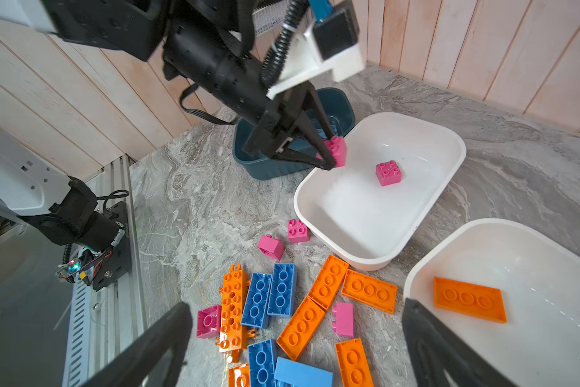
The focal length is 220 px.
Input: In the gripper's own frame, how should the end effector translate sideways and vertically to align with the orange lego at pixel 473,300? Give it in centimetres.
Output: It's 20.3 cm right and 12.5 cm down in the gripper's frame.
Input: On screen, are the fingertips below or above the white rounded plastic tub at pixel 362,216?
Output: The fingertips appear below the white rounded plastic tub at pixel 362,216 in the image.
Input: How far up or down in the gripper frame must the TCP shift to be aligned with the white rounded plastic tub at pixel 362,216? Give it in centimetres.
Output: It's 10.7 cm down.
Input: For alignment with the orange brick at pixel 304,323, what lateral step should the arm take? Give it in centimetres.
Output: It's 1.4 cm right.
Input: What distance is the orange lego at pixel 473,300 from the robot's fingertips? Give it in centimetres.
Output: That's about 25.9 cm.
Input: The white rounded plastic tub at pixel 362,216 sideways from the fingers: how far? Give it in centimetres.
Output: Looks like 11.2 cm right.
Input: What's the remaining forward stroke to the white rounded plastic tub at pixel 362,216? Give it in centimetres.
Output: Roughly 23.0 cm.
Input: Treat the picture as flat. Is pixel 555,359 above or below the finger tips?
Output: Pixel 555,359 appears below the finger tips in the picture.
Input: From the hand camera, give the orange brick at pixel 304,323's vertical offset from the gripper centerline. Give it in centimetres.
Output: You need 18.0 cm down.
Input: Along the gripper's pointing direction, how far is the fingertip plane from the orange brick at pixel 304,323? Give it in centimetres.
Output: The orange brick at pixel 304,323 is 11.3 cm ahead.
